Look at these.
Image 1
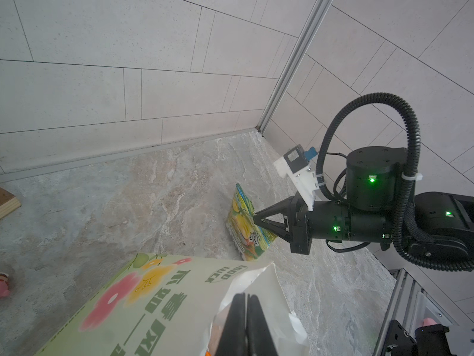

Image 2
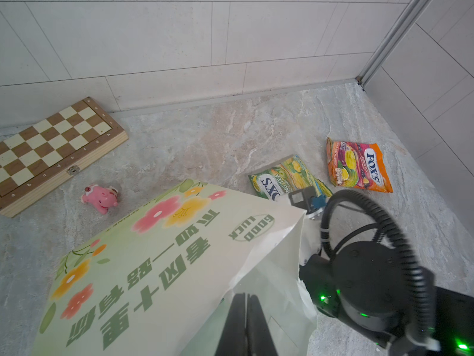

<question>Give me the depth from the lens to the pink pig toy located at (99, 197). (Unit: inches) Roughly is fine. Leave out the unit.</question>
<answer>14</answer>
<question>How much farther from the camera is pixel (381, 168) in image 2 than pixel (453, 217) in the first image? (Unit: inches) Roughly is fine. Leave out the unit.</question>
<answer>11</answer>
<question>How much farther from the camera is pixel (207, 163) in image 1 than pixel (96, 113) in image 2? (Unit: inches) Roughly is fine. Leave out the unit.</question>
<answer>7</answer>
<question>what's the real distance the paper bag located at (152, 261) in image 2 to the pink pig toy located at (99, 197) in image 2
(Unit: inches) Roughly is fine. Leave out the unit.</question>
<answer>11</answer>
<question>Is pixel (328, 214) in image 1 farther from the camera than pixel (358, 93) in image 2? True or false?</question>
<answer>false</answer>
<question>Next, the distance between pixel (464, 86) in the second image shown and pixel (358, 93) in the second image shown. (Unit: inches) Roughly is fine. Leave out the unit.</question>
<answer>10</answer>
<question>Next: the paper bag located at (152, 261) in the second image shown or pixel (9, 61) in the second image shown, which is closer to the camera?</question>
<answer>paper bag located at (152, 261) in the second image shown</answer>
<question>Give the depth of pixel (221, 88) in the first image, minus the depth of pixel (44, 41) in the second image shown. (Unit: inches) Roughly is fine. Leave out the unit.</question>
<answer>11</answer>
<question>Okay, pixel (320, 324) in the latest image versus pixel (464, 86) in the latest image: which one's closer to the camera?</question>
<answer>pixel (320, 324) in the latest image</answer>
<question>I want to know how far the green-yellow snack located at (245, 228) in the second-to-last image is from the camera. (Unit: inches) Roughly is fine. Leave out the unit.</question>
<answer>17</answer>
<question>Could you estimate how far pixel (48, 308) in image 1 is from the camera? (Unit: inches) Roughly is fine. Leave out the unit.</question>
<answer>12</answer>
